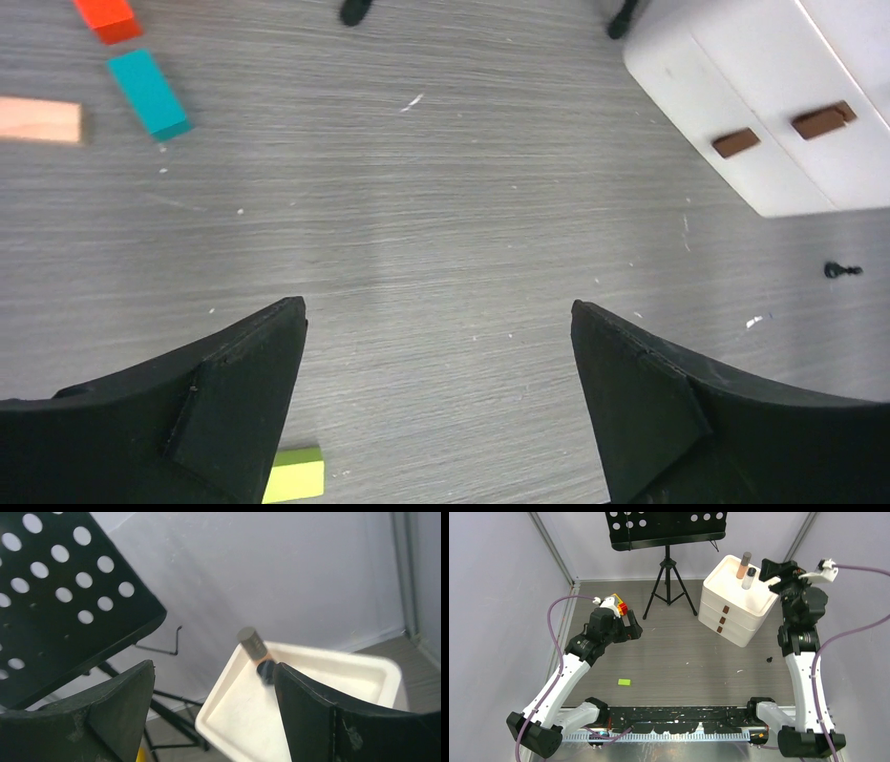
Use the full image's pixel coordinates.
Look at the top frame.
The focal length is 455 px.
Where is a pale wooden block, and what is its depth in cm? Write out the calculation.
Position in the image: (40, 120)
Opposite edges: (41, 142), (44, 100)
Apparent span = √((44 − 41)² + (142 − 100)²) = 42 px
Real span ≈ 2.6 cm
Depth = focal length × real span / apparent span = 455 × 2.6 / 42 = 28.2 cm
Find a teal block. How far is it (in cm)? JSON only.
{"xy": [149, 95], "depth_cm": 28.5}
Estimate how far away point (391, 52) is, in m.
0.367
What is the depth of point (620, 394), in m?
0.108
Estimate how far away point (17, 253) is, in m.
0.279
